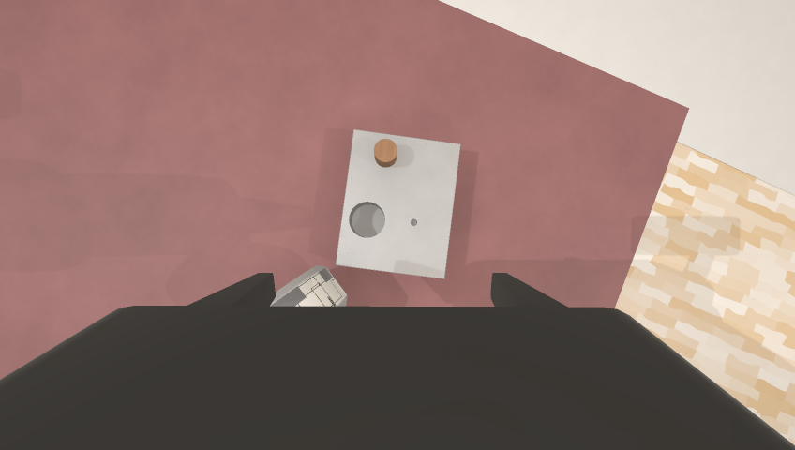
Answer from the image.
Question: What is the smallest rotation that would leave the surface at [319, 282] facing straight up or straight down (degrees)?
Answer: 64

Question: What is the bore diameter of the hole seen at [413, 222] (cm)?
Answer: 0.5

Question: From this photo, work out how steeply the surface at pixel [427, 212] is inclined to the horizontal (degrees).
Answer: 0

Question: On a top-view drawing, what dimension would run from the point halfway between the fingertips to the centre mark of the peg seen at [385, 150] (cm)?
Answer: 8.5

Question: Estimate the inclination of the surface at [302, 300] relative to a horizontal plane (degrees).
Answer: 38

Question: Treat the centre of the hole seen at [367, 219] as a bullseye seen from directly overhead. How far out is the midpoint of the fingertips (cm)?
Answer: 3.9

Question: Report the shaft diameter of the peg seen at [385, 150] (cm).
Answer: 1.7

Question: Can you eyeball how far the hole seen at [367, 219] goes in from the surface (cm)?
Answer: 2.2

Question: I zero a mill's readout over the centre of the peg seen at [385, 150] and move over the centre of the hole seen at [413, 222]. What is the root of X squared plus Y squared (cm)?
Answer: 5.5

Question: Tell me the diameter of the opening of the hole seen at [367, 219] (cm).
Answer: 2.8

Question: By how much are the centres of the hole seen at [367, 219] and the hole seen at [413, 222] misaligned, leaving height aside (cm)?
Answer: 3.6

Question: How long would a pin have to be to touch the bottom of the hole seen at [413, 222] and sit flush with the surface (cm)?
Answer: 0.4

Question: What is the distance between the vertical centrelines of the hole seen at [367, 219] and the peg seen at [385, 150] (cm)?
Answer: 5.1

